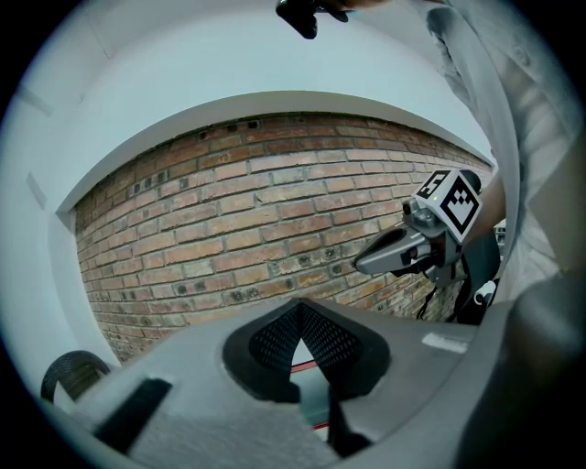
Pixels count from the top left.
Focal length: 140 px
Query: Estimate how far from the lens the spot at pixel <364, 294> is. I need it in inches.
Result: Approx. 19.3 inches
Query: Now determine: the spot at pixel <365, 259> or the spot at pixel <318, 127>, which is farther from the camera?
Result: The spot at pixel <318, 127>
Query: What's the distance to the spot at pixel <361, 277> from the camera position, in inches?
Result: Approx. 19.1 inches
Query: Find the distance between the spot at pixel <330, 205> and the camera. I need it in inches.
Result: Approx. 18.4 inches
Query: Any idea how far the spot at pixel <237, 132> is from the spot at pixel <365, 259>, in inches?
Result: Approx. 22.1 inches
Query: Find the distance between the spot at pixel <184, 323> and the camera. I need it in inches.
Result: Approx. 14.8 inches
